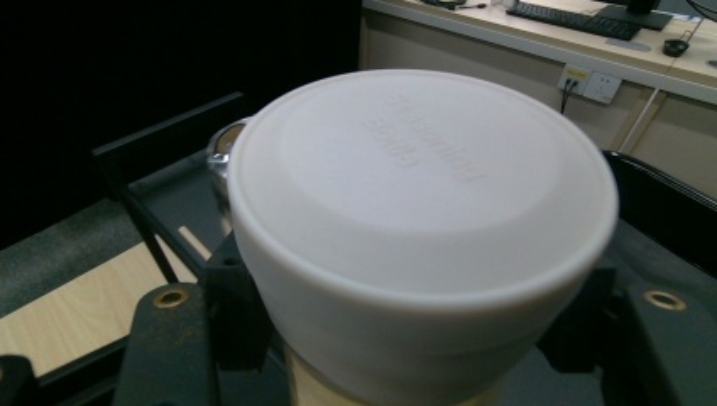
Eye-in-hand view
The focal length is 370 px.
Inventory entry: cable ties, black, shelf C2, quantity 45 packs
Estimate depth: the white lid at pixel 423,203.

60 millimeters

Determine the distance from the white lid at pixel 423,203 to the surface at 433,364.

25 millimeters

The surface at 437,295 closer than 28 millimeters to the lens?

no

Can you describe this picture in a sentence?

A round white object with faint raised lettering on top sits between the dark jaws of a gripper, with a desk, a keyboard and a wall socket in the background.

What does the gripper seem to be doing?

Holding or gripping a round white object

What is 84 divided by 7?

12

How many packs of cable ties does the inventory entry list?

The entry lists 45 packs of cable ties.

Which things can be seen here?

A round white object, gripper jaws, a desk, a keyboard, a power socket and cables

